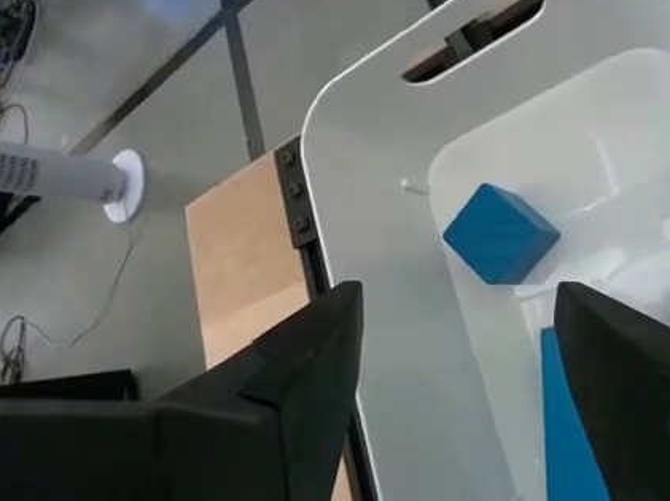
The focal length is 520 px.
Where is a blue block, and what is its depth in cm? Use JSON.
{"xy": [500, 236], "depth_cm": 19.9}
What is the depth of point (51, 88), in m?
2.614
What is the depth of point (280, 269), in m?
0.315
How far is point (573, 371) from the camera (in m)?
0.095
